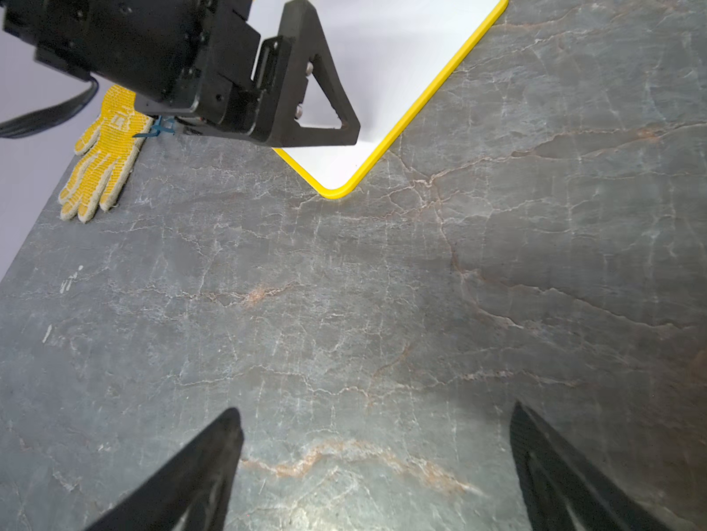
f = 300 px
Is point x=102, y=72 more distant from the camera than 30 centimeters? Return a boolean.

false

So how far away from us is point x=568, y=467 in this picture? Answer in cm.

I'd estimate 7.1 centimeters.

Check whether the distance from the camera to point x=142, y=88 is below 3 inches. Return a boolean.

false

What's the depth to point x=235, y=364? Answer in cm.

That's 22.4 centimeters.

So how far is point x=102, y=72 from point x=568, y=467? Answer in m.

Just about 0.199 meters.

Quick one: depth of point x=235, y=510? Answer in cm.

About 19.1 centimeters from the camera.

